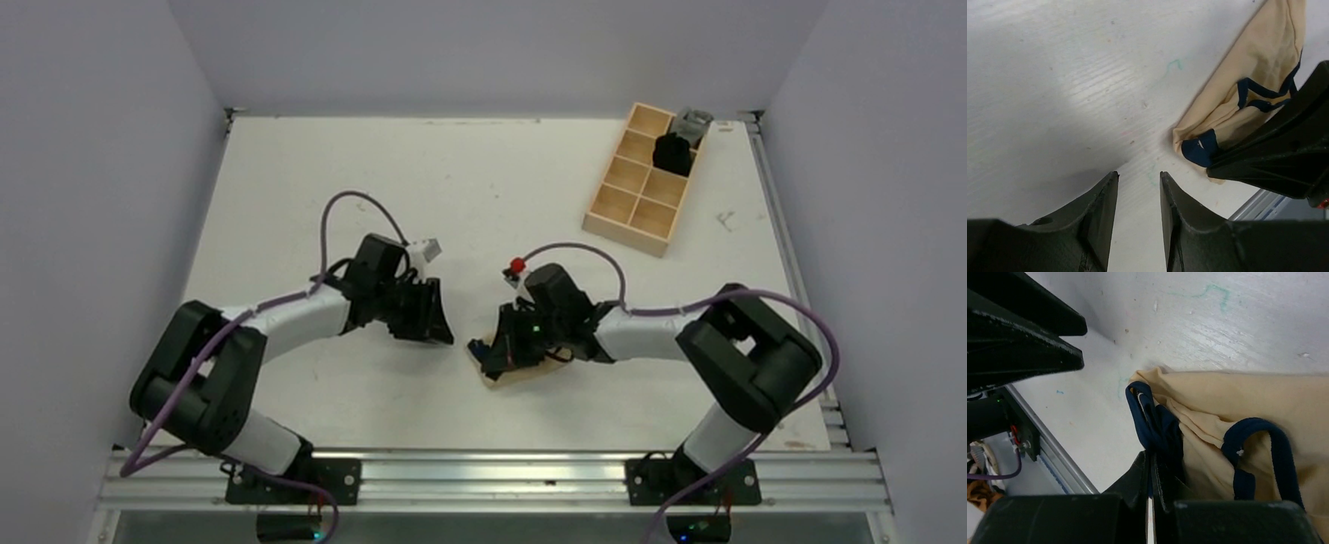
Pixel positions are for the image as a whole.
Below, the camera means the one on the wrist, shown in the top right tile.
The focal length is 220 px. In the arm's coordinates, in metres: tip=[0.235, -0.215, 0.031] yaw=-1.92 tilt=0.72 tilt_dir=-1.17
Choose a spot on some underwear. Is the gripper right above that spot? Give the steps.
Underwear: at (1244, 85)
Spot straight below the gripper: (1124, 160)
Offset right in the picture ≈ 0.109 m
Offset up in the picture ≈ 0.050 m
Picture right, in the arm's axes = (cos(yaw), sin(yaw)) = (cos(-1.92), sin(-1.92)) = (-0.342, -0.940)
Picture up, in the arm's axes = (-sin(yaw), cos(yaw)) = (0.940, -0.342)
Move = offset right × picture right + offset up × picture up = 0.109 × (-0.342, -0.940) + 0.050 × (0.940, -0.342) = (0.010, -0.120) m
New position = tip + move = (0.235, -0.215) + (0.010, -0.120) = (0.245, -0.335) m
Distance to move = √(0.010² + (-0.120)²) = 0.120 m
Lined up (within 0.02 m)? 0.120 ≥ 0.02, so no
